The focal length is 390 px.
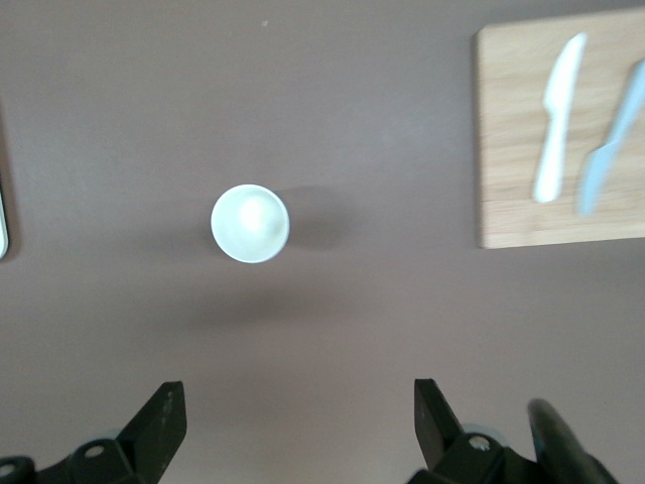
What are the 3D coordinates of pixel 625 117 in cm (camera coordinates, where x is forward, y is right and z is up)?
(41.4, 32.2, 13.5)

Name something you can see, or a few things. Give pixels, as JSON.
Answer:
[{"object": "cup", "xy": [250, 222]}]

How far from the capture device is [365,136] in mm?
440

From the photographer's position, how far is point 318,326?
47.9 cm

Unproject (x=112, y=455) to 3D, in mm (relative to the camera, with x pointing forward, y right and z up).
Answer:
(102, -56, -56)

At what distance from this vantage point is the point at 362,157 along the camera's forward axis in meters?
0.444

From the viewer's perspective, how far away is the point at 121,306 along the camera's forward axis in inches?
18.99

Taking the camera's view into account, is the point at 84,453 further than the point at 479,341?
No

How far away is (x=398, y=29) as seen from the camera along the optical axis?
42.0cm

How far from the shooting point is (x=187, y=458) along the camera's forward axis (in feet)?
1.692

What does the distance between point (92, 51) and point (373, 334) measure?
0.459 metres

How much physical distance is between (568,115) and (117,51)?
1.643 ft

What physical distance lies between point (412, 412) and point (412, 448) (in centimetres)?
5.1

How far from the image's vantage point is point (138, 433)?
114 mm

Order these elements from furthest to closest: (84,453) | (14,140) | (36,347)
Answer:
1. (36,347)
2. (14,140)
3. (84,453)

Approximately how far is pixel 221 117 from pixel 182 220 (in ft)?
0.420

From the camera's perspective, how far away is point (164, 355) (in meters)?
0.492

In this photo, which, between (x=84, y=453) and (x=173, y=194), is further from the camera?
(x=173, y=194)
